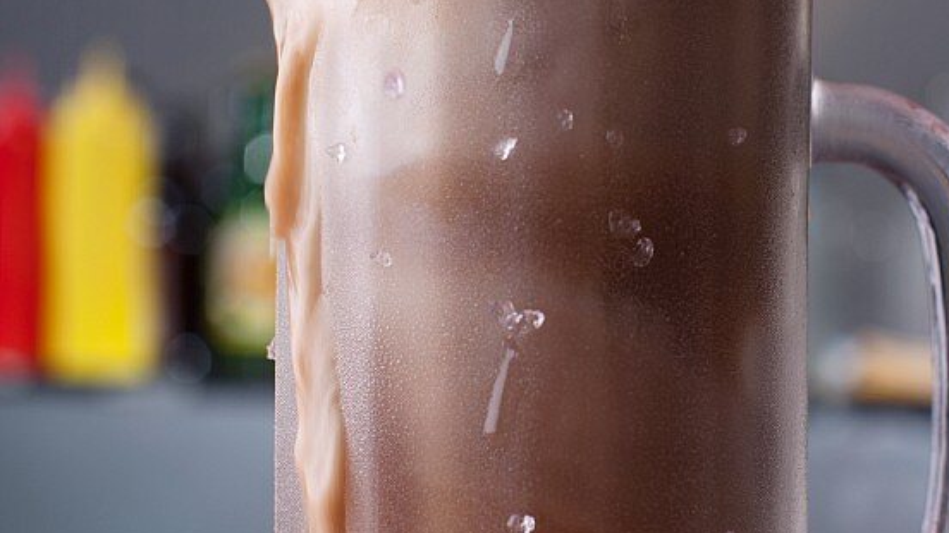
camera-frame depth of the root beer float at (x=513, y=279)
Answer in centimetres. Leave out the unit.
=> 48
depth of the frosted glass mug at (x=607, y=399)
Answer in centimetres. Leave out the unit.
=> 48
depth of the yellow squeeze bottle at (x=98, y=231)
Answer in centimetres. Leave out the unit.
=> 151
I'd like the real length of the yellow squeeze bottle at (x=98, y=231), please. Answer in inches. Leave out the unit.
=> 6
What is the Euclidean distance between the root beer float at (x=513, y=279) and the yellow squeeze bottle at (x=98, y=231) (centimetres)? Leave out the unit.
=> 106
